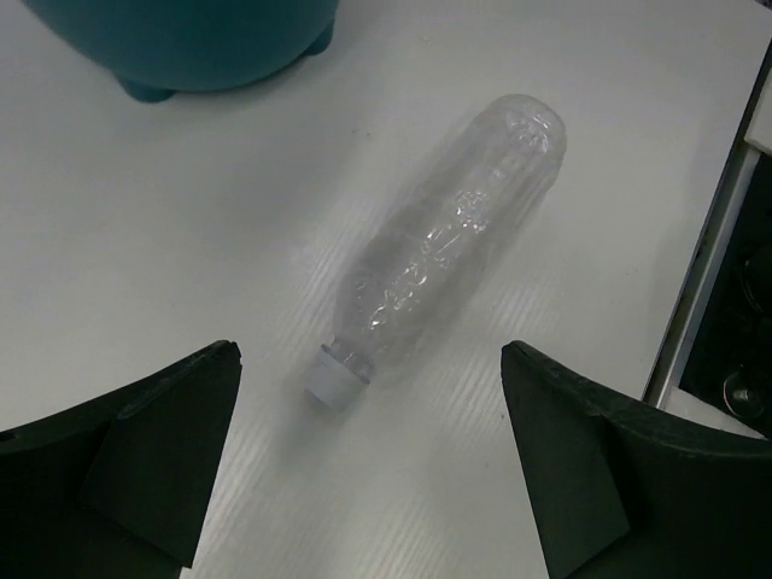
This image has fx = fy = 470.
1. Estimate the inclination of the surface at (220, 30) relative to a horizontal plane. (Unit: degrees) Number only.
87
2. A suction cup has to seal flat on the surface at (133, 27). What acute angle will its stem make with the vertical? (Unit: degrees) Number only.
89
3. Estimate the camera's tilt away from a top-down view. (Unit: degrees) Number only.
16
